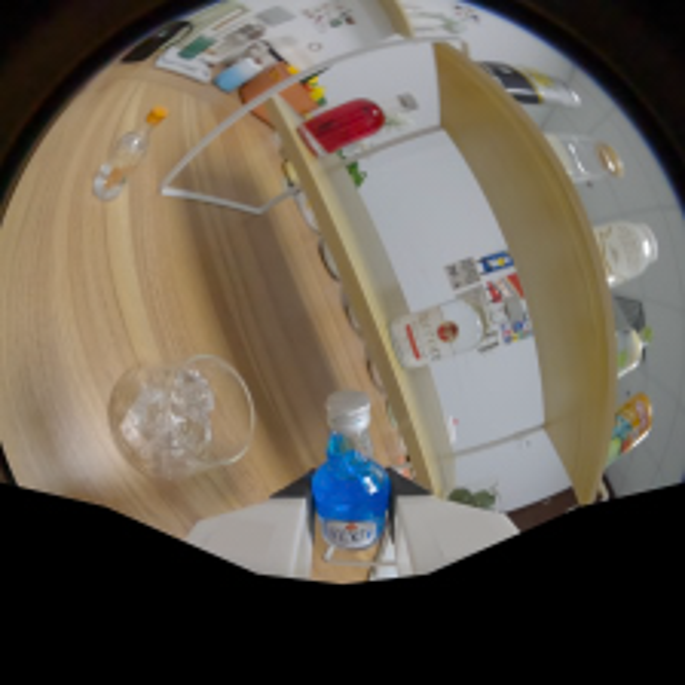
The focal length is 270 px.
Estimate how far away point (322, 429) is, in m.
0.36
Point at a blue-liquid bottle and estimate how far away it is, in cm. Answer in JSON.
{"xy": [350, 490], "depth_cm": 9.5}
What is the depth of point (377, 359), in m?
0.17
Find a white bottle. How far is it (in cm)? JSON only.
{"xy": [454, 325], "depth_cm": 16.3}
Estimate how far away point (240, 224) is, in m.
0.33
